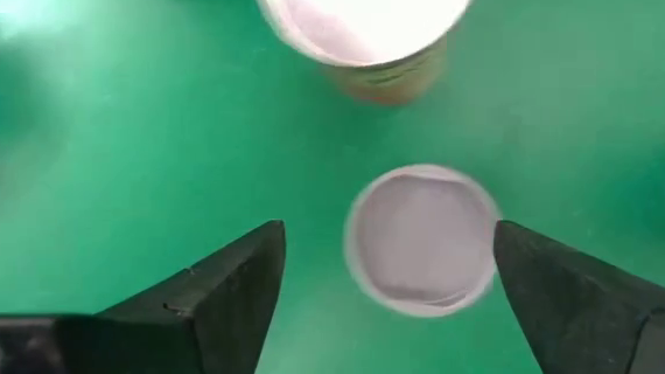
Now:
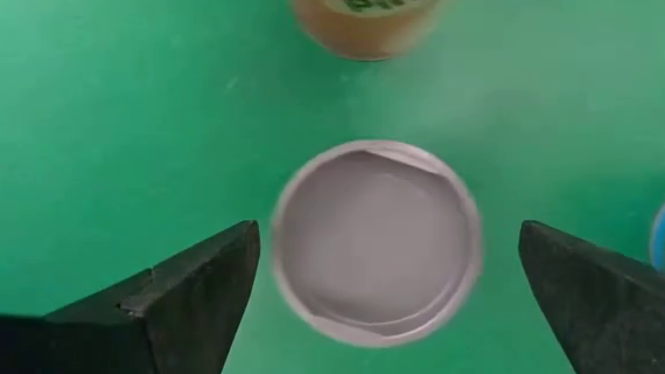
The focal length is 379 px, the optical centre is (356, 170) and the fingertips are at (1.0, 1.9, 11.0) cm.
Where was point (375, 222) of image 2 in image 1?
[419, 224]
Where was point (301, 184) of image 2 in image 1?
[363, 205]
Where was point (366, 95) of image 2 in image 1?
[399, 131]
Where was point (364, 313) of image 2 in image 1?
[426, 295]
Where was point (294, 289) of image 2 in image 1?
[375, 283]
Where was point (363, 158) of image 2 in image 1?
[404, 180]
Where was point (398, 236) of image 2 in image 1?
[438, 231]
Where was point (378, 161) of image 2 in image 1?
[415, 180]
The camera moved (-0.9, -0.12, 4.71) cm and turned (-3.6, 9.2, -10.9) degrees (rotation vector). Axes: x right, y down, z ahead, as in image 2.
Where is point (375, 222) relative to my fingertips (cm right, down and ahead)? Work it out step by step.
Same point in image 1: (419, 224)
Lens distortion: small
With the camera's turn undone = (419, 224) rotated by (3.6, -9.2, 10.9) degrees = (349, 204)
Shift in x = 349 - 375 = -26 px
Pixels from centre = 349 - 356 = -7 px
Depth = (focal length * move right - pixels from centre * move ahead) / shift = (379 * (-0.9) - (-7) * 4.71) / (-26) = (-341.1 - (-32.97)) / (-26) = -308.13 / (-26) = 11.9 cm
Right of the camera = (x - centre x) * depth / focal length = (375 - 356) * 11.9 / 379 = 0.6 cm
Down from the camera = (y - centre y) * depth / focal length = (222 - 170) * 11.9 / 379 = 1.6 cm
From the fingertips = (right, down, depth) - fingertips = (0.6, 1.6, 11.9) - (1.0, 1.9, 11.0) = (-0.4, -0.3, 0.9) cm
If I closed now, would that point be between the fingertips? maybe
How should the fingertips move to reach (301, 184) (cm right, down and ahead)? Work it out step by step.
Same point in image 1: (363, 205)
Lens distortion: small
With the camera's turn undone = (363, 205) rotated by (3.6, -9.2, 10.9) degrees = (298, 176)
Shift in y = 176 - 184 = -8 px, too small to triangulate
Estimated depth ~ 11.3 cm
Right of the camera = (x - centre x) * depth / focal length = (301 - 356) * 11.3 / 379 = -1.6 cm
Down from the camera = (y - centre y) * depth / focal length = (184 - 170) * 11.3 / 379 = 0.4 cm
From the fingertips = (right, down, depth) - fingertips = (-1.6, 0.4, 11.3) - (1.0, 1.9, 11.0) = (-2.6, -1.5, 0.3) cm
If I closed now, would that point be between the fingertips? maybe
